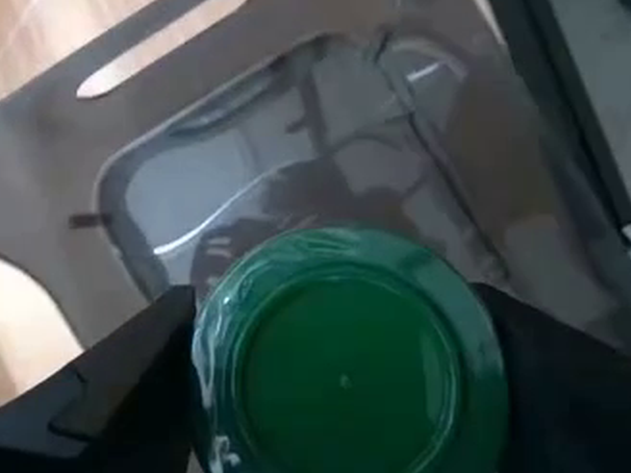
Taking depth into account, what's the distance between point (378, 270) and point (293, 52)? Use centimeters. A rough figure will do. Leave out the unit. Answer: 16
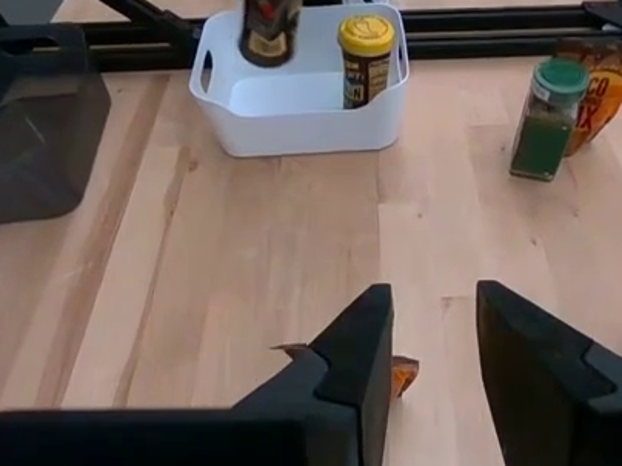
Taking depth into account, what's the distance between point (199, 117) and point (23, 388)? Use centimeters. A rough figure will do. Leave out the unit. Answer: 30
